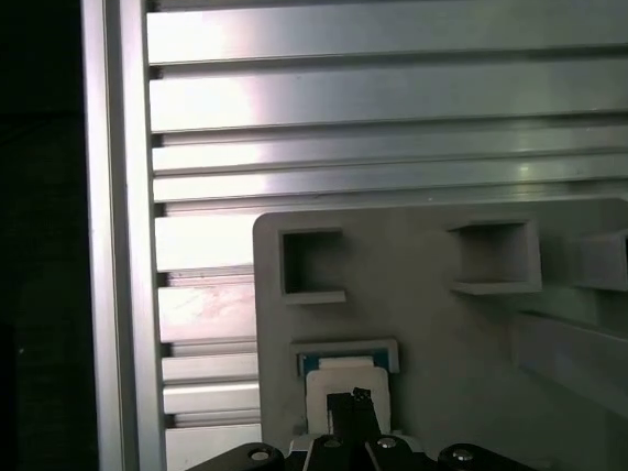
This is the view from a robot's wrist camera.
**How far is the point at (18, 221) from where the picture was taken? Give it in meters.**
~1.090 m

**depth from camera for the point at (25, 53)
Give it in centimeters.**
~110.5 cm

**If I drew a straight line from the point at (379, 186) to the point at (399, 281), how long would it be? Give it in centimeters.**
~5.5 cm

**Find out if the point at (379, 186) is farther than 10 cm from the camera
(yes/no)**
yes

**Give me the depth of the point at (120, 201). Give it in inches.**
~9.9 in

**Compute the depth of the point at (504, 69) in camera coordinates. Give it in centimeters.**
~25.4 cm

